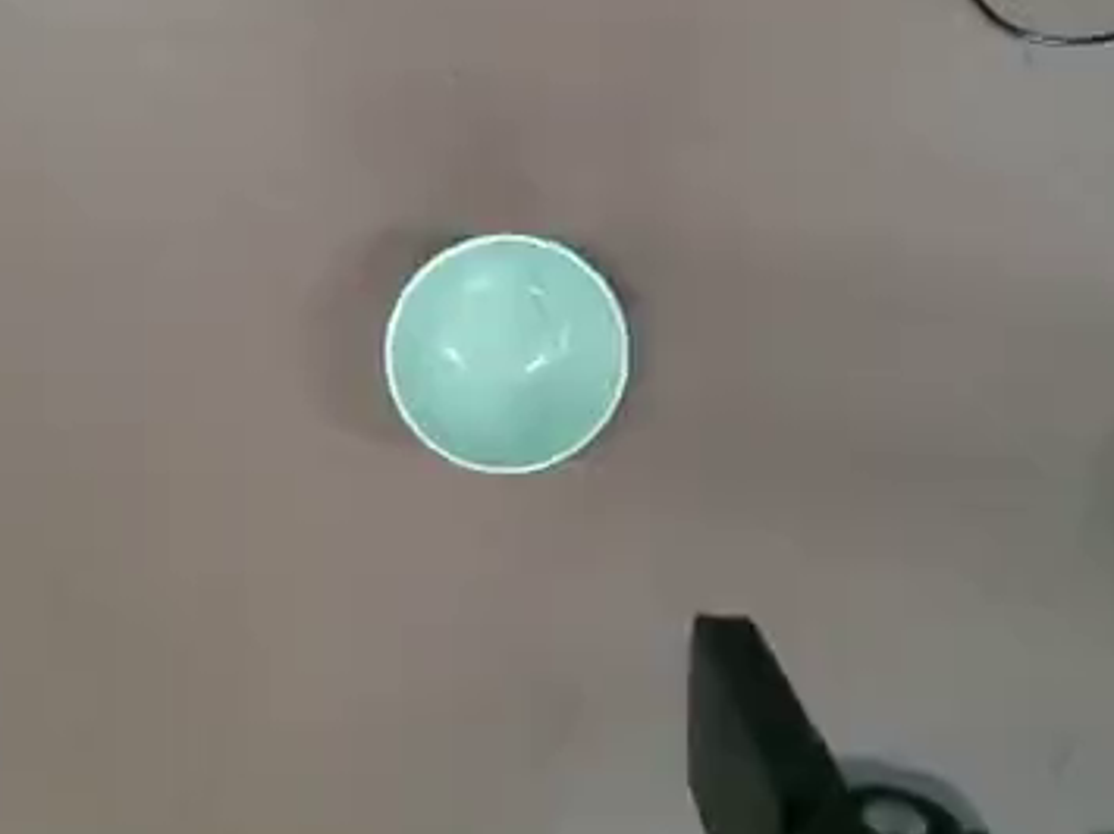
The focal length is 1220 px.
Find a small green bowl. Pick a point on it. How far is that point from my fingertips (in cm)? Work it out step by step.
Where the fingertips would meet: at (339, 634), depth ≈ 15.6 cm
Small green bowl: at (506, 340), depth ≈ 64.3 cm
Ahead = object depth - fingertip depth = 64.3 - 15.6 = 48.7 cm
Right of the fingertips ≈ 6.2 cm
Down from the fingertips ≈ 0.2 cm
Straight-line distance = √(ahead² + right² + down²) = √(48.7² + 6.2² + 0.2²) = 49.1 cm
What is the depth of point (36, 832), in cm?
68.5
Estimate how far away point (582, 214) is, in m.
0.65
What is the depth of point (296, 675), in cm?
67.5
